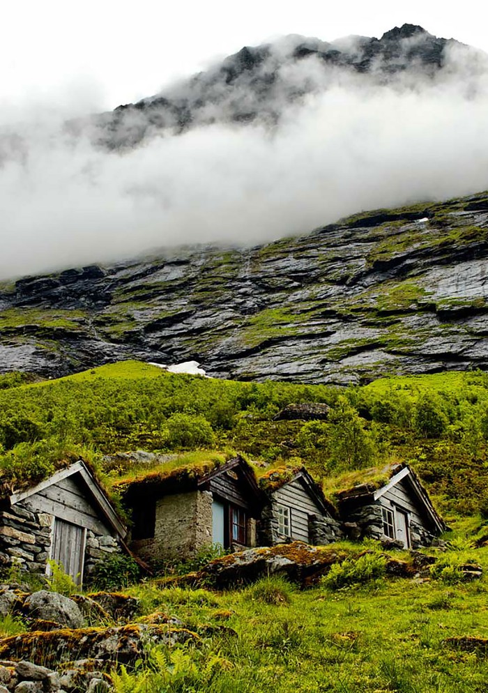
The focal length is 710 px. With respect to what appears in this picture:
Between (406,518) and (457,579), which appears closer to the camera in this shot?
(457,579)

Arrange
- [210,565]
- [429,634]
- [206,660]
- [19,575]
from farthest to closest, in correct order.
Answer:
[210,565] > [19,575] > [429,634] > [206,660]

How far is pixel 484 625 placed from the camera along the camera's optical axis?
13938mm

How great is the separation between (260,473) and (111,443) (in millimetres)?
22706

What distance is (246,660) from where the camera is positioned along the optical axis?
11.9 meters

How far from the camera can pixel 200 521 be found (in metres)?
23.3

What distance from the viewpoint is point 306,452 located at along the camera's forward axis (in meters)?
48.5

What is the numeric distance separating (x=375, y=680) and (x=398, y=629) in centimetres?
321

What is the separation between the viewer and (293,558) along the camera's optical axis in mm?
20672

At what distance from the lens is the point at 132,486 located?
24.2 m

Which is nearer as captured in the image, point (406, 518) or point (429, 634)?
point (429, 634)

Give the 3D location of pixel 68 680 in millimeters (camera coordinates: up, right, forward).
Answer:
(-4396, -2306, 9312)

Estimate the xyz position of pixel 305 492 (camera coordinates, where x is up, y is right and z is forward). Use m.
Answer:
(-5.77, 2.44, 28.00)

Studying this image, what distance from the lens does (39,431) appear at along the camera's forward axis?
154 ft

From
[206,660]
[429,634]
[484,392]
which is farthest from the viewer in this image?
[484,392]

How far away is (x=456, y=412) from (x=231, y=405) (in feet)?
69.8

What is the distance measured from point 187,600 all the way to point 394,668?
6.73 m

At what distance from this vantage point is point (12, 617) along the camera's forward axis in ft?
41.4

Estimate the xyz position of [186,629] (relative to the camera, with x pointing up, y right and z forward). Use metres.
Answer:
(-4.96, -1.01, 12.38)

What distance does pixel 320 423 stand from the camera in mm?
59312

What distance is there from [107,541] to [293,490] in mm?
8375

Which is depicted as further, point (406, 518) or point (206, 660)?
point (406, 518)

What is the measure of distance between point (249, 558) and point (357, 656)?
331 inches
